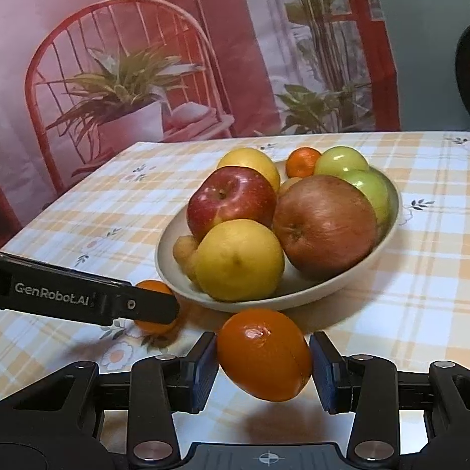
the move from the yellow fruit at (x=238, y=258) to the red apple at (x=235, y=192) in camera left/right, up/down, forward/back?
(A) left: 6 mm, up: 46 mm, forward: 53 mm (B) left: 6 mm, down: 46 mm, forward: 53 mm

(A) left: 6 mm, up: 46 mm, forward: 53 mm

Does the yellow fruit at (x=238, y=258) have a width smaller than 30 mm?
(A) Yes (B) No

(B) No

